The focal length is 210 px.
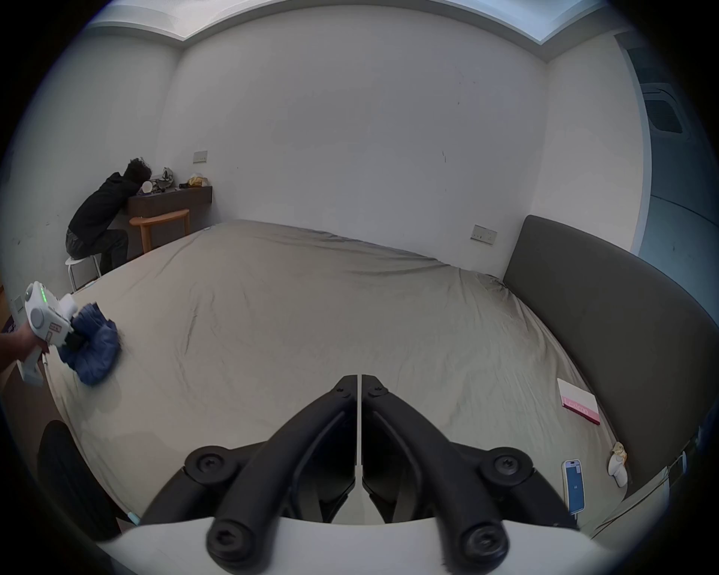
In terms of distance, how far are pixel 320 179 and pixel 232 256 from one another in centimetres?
73.8

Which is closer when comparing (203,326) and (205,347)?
(205,347)

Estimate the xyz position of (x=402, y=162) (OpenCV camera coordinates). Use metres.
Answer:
(0.255, -0.745, 1.109)

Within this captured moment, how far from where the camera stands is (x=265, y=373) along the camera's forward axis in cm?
38.6

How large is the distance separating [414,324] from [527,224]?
3.688 feet

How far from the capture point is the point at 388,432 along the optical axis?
6.5 cm

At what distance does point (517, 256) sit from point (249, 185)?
6.185 ft

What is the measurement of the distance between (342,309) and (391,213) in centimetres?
84.6

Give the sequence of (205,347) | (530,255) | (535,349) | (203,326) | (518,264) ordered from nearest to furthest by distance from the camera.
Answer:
(205,347)
(203,326)
(535,349)
(530,255)
(518,264)

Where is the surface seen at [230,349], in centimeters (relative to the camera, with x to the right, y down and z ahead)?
(-29.3, 13.9, 41.2)

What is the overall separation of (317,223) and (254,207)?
508 mm

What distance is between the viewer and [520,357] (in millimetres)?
566

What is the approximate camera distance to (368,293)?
2.515ft

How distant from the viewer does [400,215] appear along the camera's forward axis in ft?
4.12

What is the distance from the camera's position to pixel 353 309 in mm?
658

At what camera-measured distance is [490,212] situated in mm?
1147

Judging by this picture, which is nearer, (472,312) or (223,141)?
(472,312)

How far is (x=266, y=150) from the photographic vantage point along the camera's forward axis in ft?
3.77

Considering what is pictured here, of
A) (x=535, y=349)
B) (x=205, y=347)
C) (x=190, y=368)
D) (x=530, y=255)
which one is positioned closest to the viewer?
(x=190, y=368)

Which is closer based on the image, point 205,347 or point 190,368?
point 190,368

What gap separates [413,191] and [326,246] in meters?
0.62

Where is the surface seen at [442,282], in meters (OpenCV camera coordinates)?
(0.406, -0.025, 0.996)

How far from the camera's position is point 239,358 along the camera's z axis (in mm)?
400
